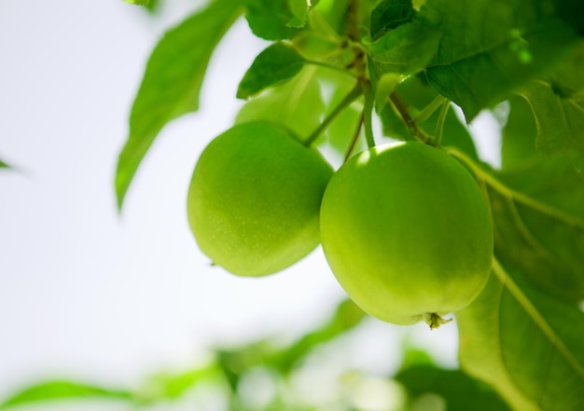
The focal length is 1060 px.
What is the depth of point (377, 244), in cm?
31.7
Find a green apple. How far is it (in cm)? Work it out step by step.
Pixel: (407, 233)
Endpoints: (364, 151), (450, 311)
Size in pixels = √((450 − 364)² + (311 − 151)²) = 182 px
True size ≈ 5.5 cm
Distance = focal length × true size / size in pixels = 1060 × 5.5 / 182 = 32.0 cm
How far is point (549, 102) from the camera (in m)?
0.334
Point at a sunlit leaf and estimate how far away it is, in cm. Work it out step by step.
Pixel: (289, 104)
Endpoints: (237, 116), (321, 96)
Size in pixels = √((321 − 237)² + (116 − 96)²) = 86 px
True size ≈ 3.7 cm
Distance = focal length × true size / size in pixels = 1060 × 3.7 / 86 = 45.6 cm
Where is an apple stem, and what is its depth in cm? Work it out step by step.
Pixel: (368, 114)
Endpoints: (368, 81), (369, 147)
Size in pixels = √((369 − 368)² + (147 − 81)²) = 66 px
True size ≈ 2.4 cm
Distance = focal length × true size / size in pixels = 1060 × 2.4 / 66 = 38.5 cm
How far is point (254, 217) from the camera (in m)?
0.360
